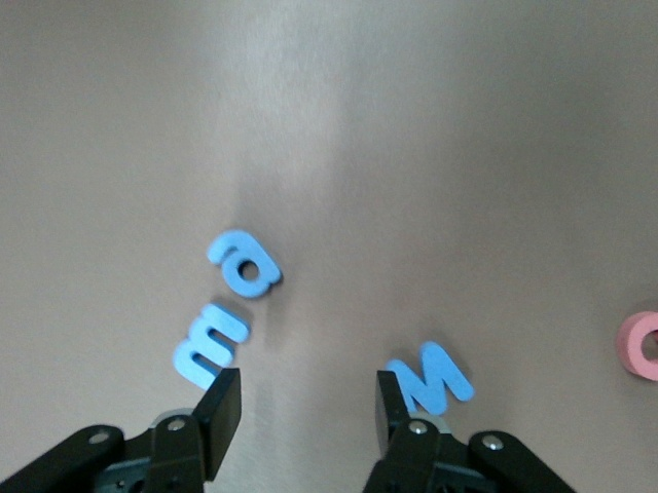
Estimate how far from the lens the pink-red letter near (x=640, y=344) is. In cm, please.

19.0 cm

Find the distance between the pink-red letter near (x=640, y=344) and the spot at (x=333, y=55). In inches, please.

8.1 in

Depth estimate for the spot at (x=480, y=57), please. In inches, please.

7.8 in

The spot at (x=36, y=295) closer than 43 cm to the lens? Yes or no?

yes

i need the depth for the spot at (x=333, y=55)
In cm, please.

19.8 cm

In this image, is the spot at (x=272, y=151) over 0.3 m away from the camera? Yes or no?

no

